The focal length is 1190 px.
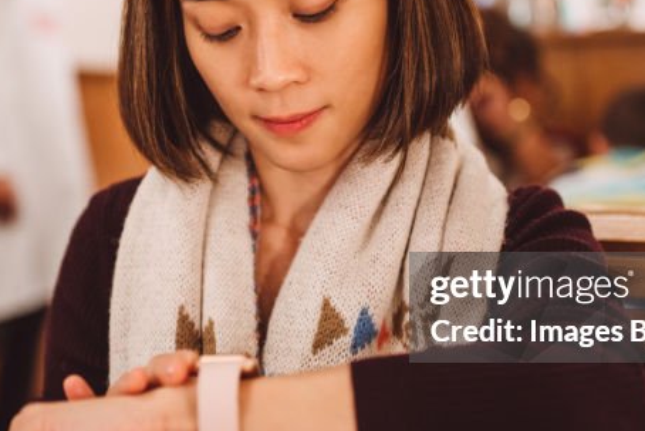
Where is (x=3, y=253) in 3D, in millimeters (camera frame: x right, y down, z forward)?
(-842, 101, 3110)

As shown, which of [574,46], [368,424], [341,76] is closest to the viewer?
[368,424]

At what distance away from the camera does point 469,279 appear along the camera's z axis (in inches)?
41.1

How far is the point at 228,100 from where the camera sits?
3.31 feet

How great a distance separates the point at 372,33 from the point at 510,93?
5.77 ft

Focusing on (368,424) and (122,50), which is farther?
(122,50)

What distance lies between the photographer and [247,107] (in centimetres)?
99

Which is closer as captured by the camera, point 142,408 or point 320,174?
point 142,408

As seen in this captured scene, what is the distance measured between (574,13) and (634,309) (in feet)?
7.31

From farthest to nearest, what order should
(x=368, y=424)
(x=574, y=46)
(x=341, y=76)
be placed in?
(x=574, y=46)
(x=341, y=76)
(x=368, y=424)

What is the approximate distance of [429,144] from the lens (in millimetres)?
1103

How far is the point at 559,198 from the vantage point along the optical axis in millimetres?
1102

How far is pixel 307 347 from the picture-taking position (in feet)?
3.36

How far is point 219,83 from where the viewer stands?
1003 mm

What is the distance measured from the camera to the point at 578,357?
0.87 m

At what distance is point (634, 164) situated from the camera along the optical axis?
234 cm

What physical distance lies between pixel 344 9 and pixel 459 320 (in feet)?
0.92

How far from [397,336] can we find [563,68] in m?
2.09

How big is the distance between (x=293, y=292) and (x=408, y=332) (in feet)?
0.35

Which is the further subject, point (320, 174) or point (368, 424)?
point (320, 174)

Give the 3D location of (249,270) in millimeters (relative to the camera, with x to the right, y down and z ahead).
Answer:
(-66, 50, 1073)

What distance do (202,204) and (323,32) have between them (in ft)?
0.73

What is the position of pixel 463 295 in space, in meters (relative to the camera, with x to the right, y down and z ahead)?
(0.12, 0.07, 1.04)
